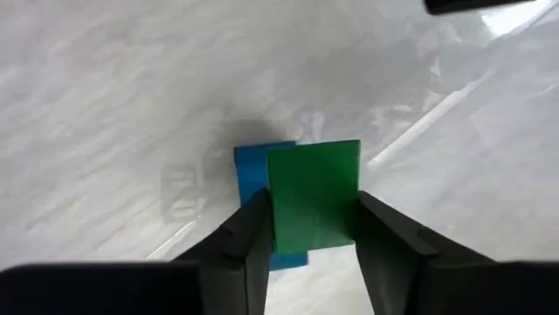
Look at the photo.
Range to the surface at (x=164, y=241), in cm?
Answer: Approx. 15.5 cm.
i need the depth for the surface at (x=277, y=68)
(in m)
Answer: Approx. 0.158 m.
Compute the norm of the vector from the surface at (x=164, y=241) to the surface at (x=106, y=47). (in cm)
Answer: Approx. 10.7 cm.
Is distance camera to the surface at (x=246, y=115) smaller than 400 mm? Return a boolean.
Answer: True
